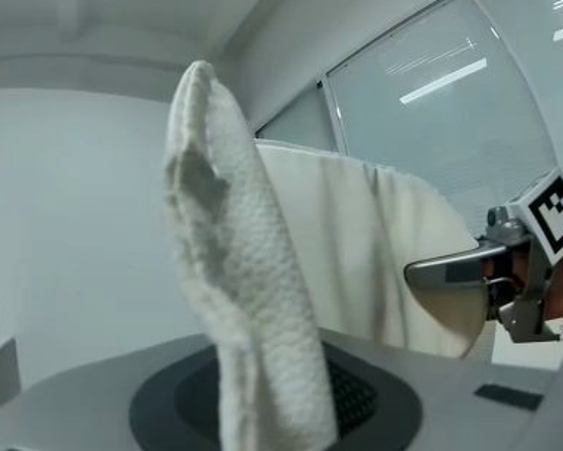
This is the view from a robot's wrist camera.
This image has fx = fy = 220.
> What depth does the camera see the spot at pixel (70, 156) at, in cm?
116 cm.
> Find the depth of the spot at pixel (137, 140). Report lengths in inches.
59 in.
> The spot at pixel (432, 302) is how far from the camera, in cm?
18 cm.
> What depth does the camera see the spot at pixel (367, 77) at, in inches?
50 in.
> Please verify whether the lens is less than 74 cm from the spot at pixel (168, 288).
No.
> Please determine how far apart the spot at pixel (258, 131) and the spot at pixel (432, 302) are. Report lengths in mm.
2272 mm.
